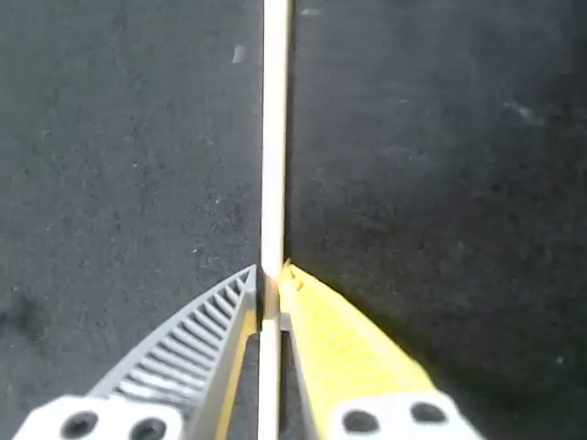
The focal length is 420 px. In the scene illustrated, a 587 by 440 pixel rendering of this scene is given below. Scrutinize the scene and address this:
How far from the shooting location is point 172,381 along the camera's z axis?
8.4 cm
